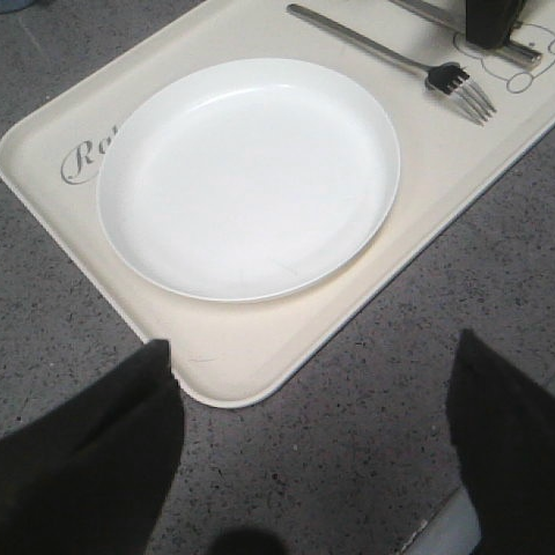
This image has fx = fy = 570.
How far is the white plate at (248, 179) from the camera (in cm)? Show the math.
Physical size ≈ 18.6 cm
Edges: (98, 180), (397, 180)
Size in the image = 397 - 98 = 299 px
Depth = focal length · physical size / size in the image = 570 · 18.6 / 299 = 35.5 cm
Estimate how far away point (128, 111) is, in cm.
40.7
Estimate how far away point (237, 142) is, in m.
0.38
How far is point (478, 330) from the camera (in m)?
0.30
